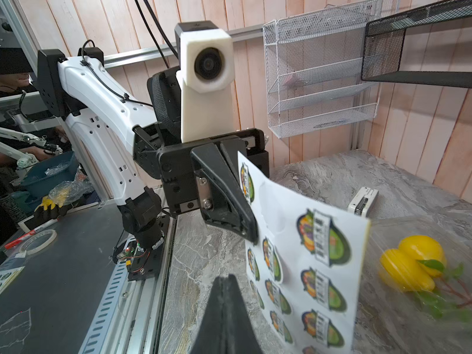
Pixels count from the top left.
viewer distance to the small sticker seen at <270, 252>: 104 millimetres.
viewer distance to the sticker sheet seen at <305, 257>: 81 millimetres.
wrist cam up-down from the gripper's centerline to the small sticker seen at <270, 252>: Up: 7 millimetres.
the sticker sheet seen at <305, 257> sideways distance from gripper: Right: 32 millimetres.
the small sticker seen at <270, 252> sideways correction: Right: 22 millimetres.
